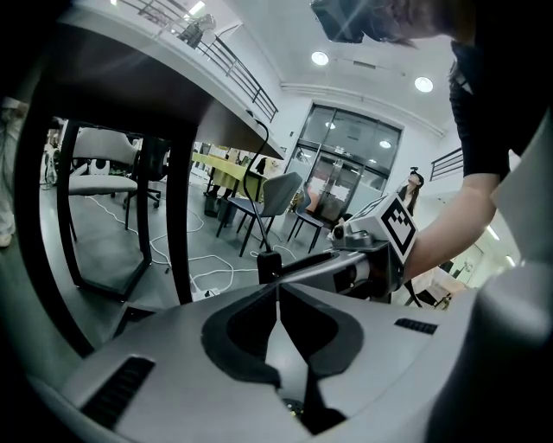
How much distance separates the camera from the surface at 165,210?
1228 millimetres

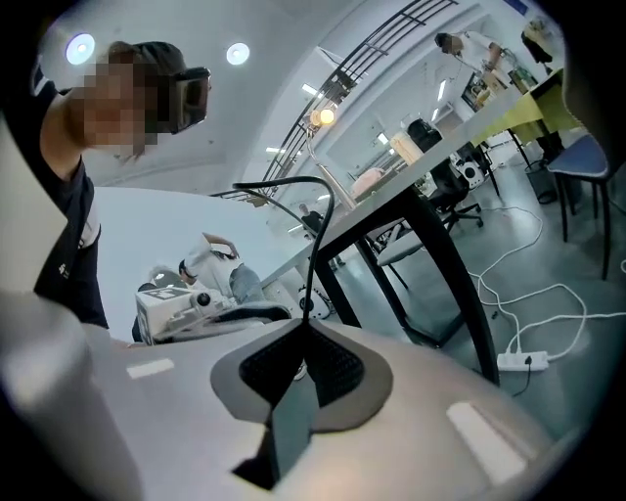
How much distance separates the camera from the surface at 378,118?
2754 millimetres

